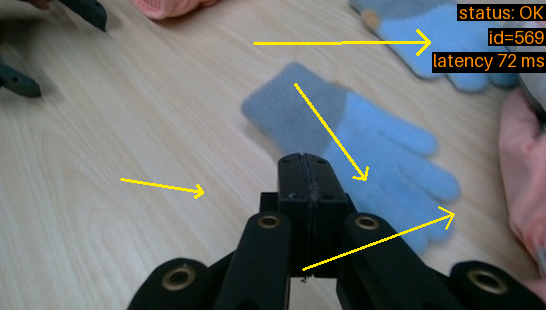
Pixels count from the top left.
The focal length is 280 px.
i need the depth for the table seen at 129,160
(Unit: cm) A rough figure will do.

18 cm

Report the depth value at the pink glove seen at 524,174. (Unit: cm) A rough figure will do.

13 cm

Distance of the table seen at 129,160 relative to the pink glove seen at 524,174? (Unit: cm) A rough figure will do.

22 cm

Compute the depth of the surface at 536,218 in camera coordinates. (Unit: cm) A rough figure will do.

12 cm

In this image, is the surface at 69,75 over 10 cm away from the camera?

yes

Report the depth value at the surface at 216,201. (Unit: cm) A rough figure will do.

16 cm

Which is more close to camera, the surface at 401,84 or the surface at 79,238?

the surface at 79,238

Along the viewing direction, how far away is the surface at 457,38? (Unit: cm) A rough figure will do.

21 cm

